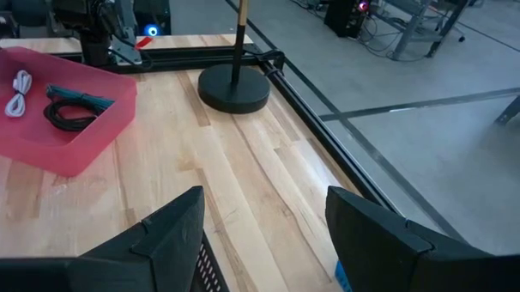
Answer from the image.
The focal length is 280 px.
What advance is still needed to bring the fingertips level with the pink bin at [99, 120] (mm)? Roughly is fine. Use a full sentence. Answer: The fingertips would draw even with the pink bin after a forward move of 294mm.
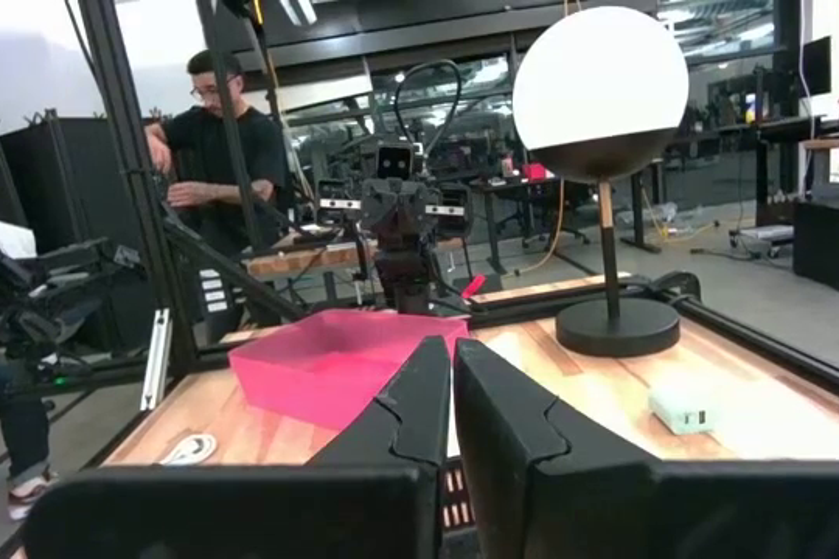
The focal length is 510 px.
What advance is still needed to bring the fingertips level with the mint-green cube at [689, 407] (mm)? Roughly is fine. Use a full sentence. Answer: The fingertips would draw even with the mint-green cube at [689, 407] after a forward move of 282mm.
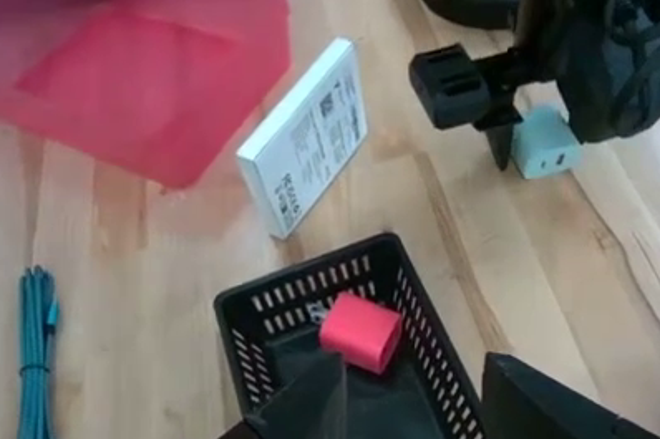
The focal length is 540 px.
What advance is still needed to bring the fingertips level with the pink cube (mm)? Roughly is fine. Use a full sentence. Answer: The fingertips would draw even with the pink cube after a forward move of 192mm.
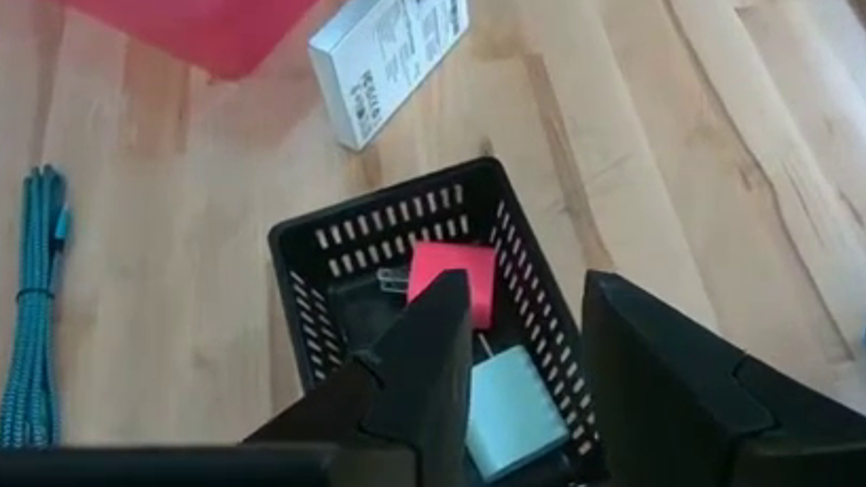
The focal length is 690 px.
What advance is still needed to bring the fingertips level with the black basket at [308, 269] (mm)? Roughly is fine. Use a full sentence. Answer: The fingertips would draw even with the black basket at [308, 269] after a forward move of 206mm.
